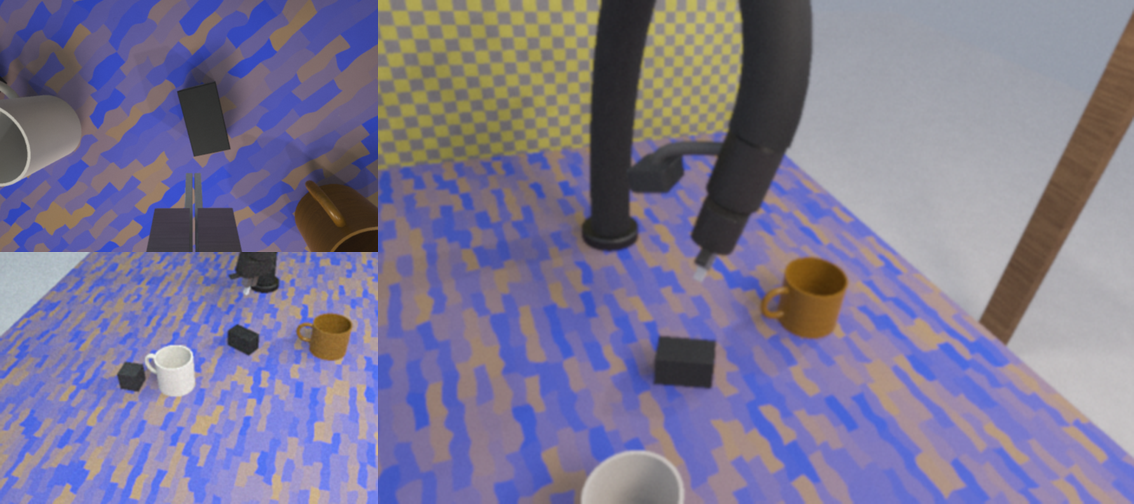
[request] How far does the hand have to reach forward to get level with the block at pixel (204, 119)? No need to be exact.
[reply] about 110 millimetres
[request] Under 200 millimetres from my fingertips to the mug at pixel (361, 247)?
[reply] no
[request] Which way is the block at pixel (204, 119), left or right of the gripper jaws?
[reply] right
